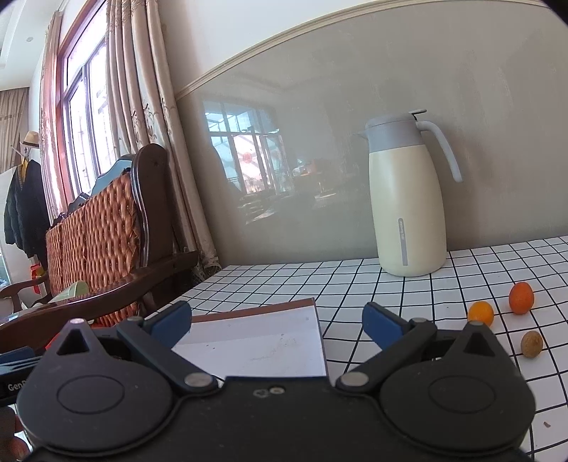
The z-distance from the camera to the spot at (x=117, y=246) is 68.1 centimetres.
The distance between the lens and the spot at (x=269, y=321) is 33.9 centimetres.
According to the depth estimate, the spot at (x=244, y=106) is 60.4 centimetres from the camera.
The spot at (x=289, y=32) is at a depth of 48.5 centimetres.
